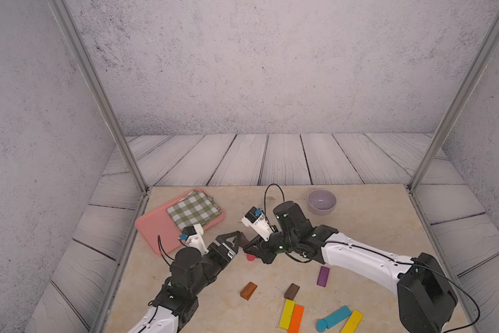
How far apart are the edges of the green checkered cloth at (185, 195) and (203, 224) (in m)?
0.16
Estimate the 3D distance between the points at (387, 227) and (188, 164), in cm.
83.6
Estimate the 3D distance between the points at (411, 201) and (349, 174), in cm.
27.6
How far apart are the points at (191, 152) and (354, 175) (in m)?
0.69
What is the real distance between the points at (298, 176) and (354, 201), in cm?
25.7
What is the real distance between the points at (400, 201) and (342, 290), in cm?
51.1
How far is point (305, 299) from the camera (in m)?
0.91
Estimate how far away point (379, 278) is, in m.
0.53
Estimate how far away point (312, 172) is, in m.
1.22
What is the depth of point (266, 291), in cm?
93.3
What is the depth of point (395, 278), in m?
0.50
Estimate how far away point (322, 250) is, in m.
0.62
